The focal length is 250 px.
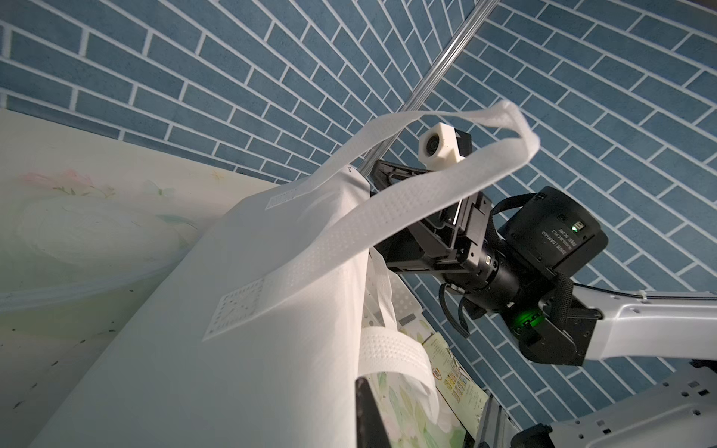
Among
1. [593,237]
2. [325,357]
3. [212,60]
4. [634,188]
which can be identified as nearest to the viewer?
[325,357]

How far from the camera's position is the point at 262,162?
0.67 m

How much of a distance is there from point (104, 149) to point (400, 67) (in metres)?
0.71

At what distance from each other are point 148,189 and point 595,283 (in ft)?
3.09

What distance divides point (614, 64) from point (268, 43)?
0.79m

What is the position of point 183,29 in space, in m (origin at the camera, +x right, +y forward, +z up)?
(-0.265, 0.400, 0.315)

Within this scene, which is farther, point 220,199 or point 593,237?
point 220,199

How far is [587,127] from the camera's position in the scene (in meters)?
0.61

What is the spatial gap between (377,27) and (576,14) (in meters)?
0.50

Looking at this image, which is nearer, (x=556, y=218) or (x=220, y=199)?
(x=556, y=218)

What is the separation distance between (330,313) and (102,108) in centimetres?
55.2

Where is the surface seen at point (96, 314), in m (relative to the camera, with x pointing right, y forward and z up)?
(-0.254, 0.250, -0.068)

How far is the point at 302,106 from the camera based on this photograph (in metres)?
0.62

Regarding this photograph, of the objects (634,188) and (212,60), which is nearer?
(212,60)

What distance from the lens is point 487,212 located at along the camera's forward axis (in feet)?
0.64

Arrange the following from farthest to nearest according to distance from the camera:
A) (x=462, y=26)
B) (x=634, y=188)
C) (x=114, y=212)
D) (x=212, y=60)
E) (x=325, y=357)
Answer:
1. (x=462, y=26)
2. (x=634, y=188)
3. (x=212, y=60)
4. (x=114, y=212)
5. (x=325, y=357)

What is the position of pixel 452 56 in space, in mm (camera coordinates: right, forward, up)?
(315, 777, 532)

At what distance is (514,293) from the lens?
0.22 metres

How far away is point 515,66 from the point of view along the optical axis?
0.70 meters

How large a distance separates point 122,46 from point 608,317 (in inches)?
26.94

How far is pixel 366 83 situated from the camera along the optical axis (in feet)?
2.28

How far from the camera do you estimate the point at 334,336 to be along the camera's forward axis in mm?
91

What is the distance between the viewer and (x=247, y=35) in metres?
0.46
